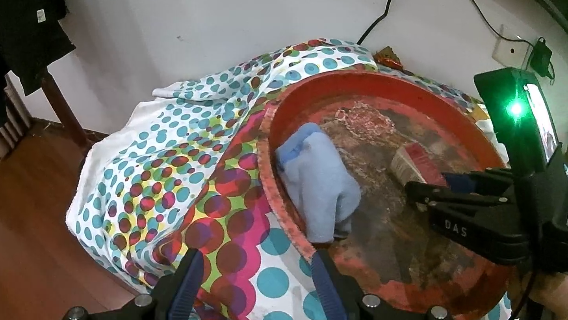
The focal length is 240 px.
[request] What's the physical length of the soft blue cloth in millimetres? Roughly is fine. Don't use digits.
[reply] one hundred millimetres
